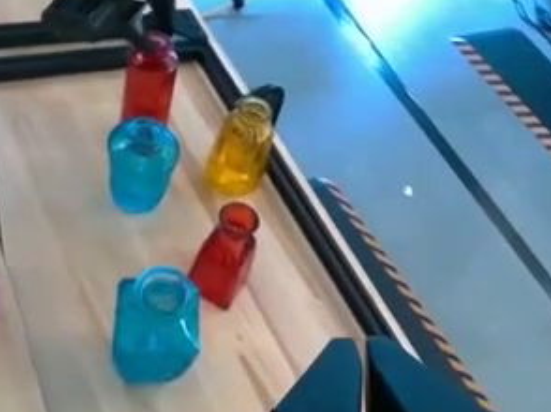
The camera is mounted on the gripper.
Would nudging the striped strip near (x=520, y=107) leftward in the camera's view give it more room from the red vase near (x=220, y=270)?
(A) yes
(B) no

B

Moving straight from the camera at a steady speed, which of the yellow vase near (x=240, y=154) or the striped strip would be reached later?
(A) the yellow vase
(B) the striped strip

B

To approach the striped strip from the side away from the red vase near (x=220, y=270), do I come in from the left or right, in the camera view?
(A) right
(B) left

A

